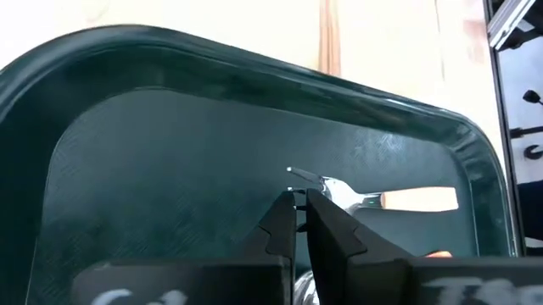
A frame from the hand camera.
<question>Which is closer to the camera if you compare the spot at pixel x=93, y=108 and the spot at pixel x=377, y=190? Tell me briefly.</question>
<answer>The spot at pixel x=93, y=108 is nearer.</answer>
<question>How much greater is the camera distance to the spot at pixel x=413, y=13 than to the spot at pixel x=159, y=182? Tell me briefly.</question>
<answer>11.9 cm, approximately.</answer>
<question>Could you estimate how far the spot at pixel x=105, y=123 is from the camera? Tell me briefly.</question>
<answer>Approximately 12.3 cm.</answer>
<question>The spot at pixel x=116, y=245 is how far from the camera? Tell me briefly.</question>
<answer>The spot at pixel x=116, y=245 sits about 11.9 cm away.</answer>
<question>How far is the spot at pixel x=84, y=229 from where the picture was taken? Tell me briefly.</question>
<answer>11.4 cm from the camera.</answer>
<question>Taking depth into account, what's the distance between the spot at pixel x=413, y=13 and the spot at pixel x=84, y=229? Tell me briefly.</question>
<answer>It's about 29.6 cm.</answer>
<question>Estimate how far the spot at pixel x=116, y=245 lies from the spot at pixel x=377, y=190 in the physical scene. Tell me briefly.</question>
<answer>Close to 16.2 cm.</answer>
